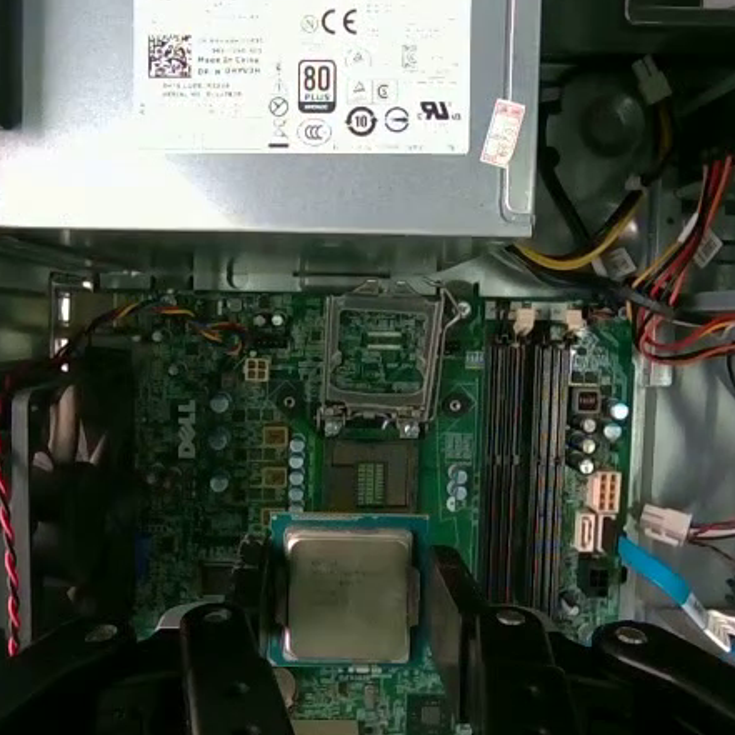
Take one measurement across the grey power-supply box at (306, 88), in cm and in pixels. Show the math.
Real span ~ 11.9 cm
Edge pixels: (23, 83), (535, 93)
Span in pixels = sqrt((535 - 23)**2 + (93 - 83)**2) = 512 px
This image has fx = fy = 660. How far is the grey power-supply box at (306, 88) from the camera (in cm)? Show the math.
Depth = focal length * real span / span in pixels = 660 * 11.9 / 512 = 15.3 cm
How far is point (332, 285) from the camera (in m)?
0.301
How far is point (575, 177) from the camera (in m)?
0.304
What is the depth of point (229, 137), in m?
0.153
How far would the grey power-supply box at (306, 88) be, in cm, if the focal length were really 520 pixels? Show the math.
Depth = focal length * real span / span in pixels = 520 * 11.9 / 512 = 12.1 cm
